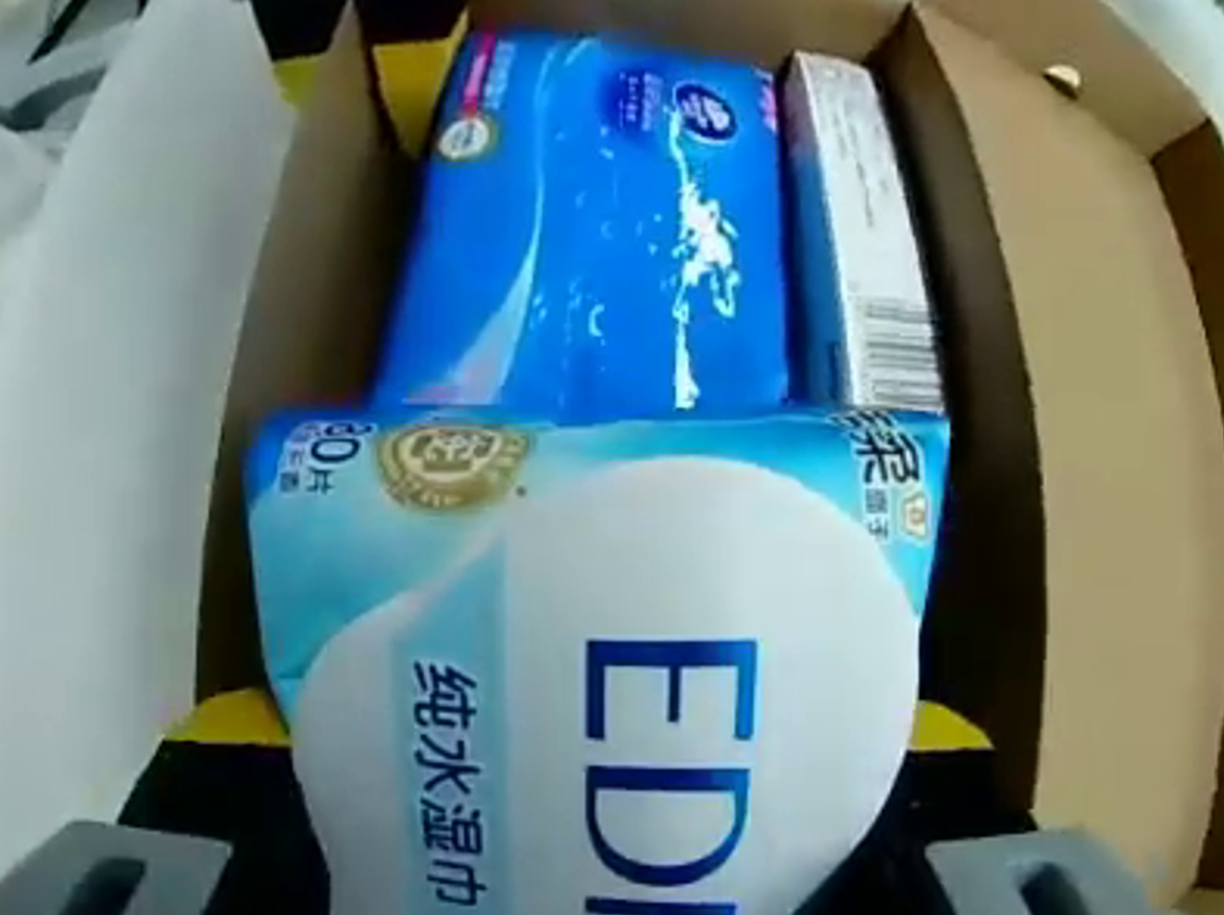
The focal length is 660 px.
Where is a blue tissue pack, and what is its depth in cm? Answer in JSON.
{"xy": [596, 278], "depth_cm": 14.5}
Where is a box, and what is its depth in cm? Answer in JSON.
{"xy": [1113, 462], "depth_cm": 11.4}
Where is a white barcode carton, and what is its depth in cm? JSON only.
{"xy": [858, 262], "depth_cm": 14.4}
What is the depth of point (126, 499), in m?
0.182
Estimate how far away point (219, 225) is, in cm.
21.2
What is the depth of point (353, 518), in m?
0.077
